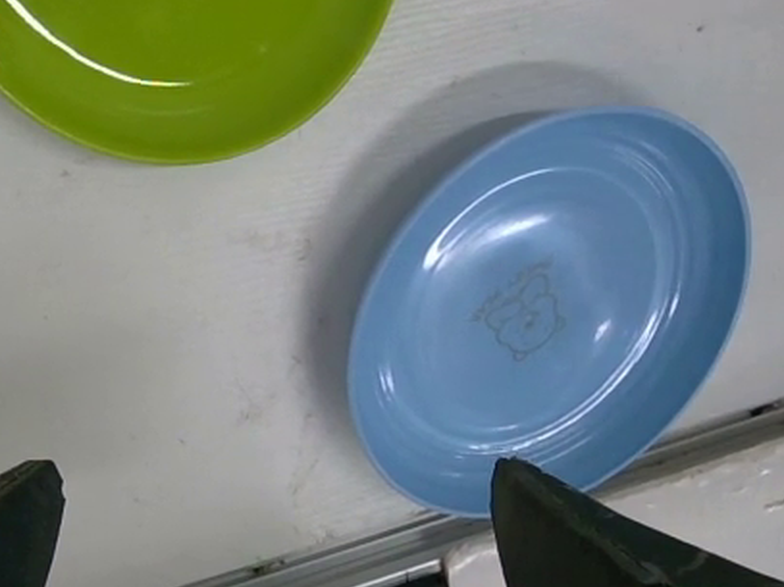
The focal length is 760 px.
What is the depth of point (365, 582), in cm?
41.2
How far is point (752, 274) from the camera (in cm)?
38.3
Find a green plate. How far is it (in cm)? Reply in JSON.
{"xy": [160, 41], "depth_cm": 24.3}
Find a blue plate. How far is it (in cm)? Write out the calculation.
Pixel: (549, 310)
Opposite edges: (385, 474), (713, 146)
Apparent span = √((713 − 385)² + (474 − 146)²) = 464 px
Real span ≈ 19.3 cm
Distance = focal length × real span ÷ apparent span = 760 × 19.3 ÷ 464 = 31.6 cm
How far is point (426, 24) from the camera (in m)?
0.27
